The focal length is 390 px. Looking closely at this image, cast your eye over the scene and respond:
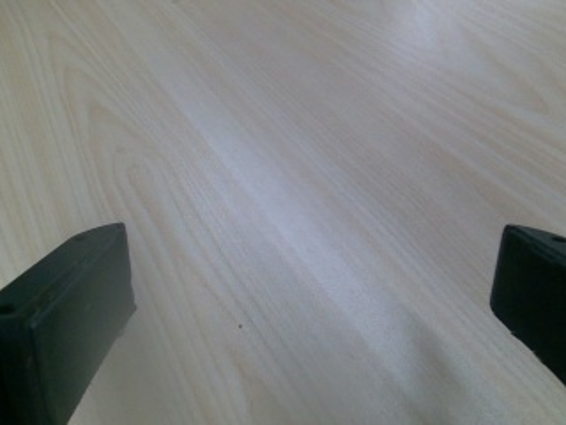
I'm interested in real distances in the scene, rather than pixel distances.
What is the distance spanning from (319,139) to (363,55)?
0.061 metres

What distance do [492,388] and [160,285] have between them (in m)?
0.116

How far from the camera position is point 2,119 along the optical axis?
0.201m

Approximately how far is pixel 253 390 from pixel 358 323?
0.133ft

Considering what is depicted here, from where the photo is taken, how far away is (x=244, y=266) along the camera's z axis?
145mm

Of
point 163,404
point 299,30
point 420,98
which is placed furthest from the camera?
point 299,30

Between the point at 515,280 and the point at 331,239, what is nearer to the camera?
the point at 515,280

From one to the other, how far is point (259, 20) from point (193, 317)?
0.573 feet

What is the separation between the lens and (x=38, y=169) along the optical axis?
180 millimetres

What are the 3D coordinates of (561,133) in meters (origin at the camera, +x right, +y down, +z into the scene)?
(0.117, -0.033, 0.163)

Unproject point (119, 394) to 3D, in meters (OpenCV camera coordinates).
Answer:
(-0.054, 0.060, 0.125)

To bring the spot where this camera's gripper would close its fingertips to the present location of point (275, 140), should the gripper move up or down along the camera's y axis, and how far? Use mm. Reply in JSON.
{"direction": "up", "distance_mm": 39}

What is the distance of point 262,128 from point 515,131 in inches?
4.34

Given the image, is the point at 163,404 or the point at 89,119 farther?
the point at 89,119

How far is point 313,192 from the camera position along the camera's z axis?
159 mm

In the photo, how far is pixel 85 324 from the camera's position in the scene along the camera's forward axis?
74 millimetres

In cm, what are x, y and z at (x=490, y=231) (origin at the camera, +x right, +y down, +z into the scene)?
(7.7, 0.7, 14.3)

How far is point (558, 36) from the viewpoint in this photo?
0.638ft

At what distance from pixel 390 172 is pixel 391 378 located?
8.0 cm

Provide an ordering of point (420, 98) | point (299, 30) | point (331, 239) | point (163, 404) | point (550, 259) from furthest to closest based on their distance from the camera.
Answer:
point (299, 30), point (420, 98), point (331, 239), point (163, 404), point (550, 259)

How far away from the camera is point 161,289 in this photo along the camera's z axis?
142 millimetres

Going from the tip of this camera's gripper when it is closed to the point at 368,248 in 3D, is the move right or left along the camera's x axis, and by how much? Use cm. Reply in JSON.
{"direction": "right", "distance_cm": 2.5}

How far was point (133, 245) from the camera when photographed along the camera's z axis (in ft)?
0.503

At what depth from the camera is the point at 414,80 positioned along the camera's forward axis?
187mm

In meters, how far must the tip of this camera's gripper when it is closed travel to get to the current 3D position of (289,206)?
0.045

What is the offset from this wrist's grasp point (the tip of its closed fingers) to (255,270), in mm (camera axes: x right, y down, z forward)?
(-17, 15, 31)

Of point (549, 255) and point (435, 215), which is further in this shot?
point (435, 215)
